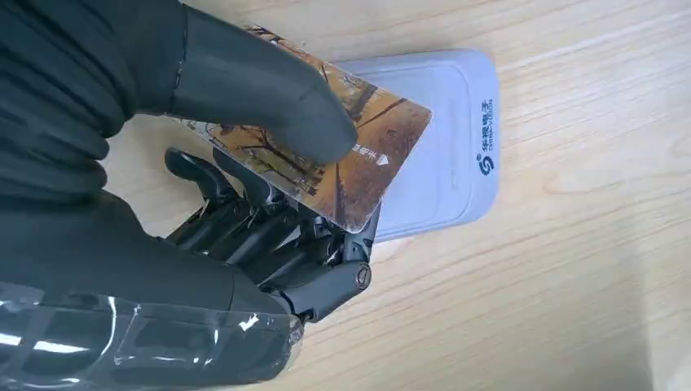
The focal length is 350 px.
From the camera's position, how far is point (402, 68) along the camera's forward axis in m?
0.169

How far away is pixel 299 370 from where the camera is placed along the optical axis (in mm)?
227

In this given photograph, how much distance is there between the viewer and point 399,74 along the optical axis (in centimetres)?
16.9

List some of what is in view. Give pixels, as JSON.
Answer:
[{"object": "brown picture card", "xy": [359, 168]}]

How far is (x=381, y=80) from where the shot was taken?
0.553ft
